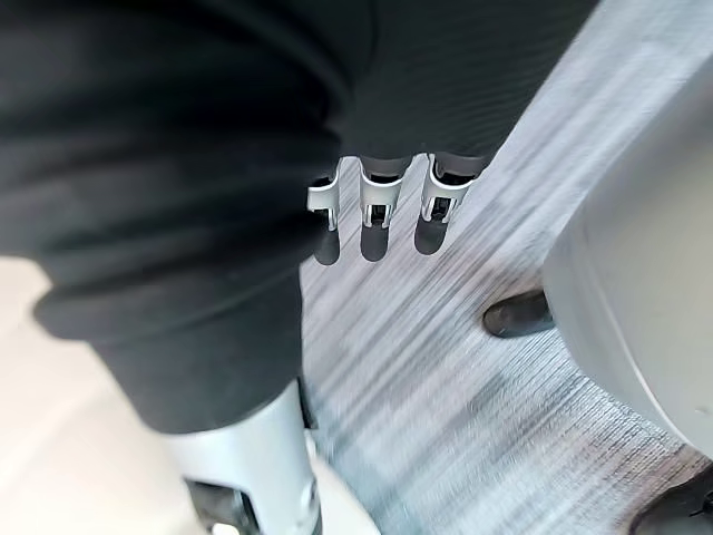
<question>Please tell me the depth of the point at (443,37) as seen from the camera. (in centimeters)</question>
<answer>5.6cm</answer>
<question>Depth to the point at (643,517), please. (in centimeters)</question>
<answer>44.1cm</answer>
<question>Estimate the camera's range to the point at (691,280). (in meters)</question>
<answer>0.116m</answer>
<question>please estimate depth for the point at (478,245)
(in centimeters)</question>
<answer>56.6cm</answer>
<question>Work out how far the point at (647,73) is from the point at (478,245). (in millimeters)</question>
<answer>344mm</answer>
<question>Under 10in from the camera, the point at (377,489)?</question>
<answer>nope</answer>
